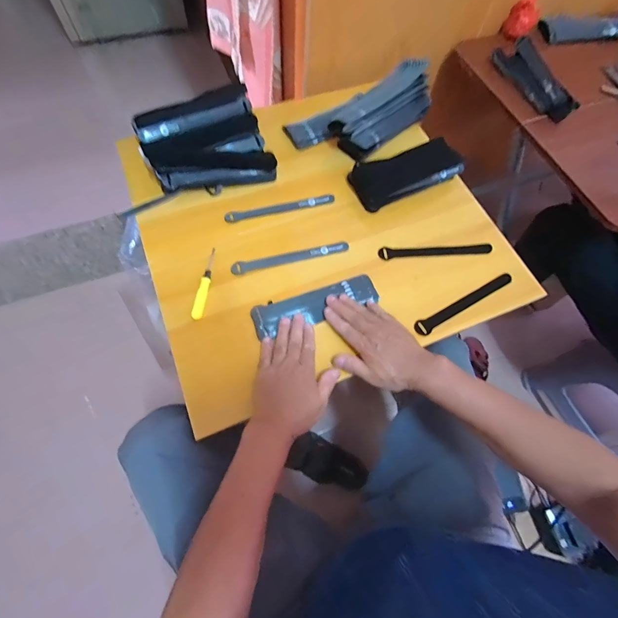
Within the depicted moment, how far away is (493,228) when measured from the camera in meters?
0.61

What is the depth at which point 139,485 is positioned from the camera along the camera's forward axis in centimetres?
42.8

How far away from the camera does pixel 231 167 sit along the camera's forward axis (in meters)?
0.60

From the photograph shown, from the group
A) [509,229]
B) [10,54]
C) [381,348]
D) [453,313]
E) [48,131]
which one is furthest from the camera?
[48,131]

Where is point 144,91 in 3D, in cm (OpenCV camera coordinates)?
(-81.6, -107.7, 168.7)

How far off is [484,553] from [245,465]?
0.27 m

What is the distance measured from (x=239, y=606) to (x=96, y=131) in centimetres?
268.6

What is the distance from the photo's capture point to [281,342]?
486 millimetres

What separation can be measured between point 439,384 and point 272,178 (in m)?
0.46

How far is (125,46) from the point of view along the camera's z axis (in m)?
1.55

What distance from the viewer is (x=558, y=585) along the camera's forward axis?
278 mm

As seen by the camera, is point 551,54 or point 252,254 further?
point 551,54

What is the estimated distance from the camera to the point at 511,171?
2.823 ft

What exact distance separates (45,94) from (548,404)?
2856 millimetres

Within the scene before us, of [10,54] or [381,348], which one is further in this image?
[10,54]

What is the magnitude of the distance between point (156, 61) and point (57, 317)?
1335 millimetres

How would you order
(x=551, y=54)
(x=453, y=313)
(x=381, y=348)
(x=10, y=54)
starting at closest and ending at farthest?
(x=381, y=348)
(x=453, y=313)
(x=551, y=54)
(x=10, y=54)

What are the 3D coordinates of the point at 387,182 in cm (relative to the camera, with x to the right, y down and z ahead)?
(15.1, -24.3, 65.2)

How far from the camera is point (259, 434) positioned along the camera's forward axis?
15.48 inches

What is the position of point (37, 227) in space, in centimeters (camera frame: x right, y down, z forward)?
(-173.4, -51.6, 214.9)

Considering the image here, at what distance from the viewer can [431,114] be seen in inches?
37.60

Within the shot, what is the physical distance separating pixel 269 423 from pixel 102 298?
904 mm

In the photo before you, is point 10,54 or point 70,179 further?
point 70,179
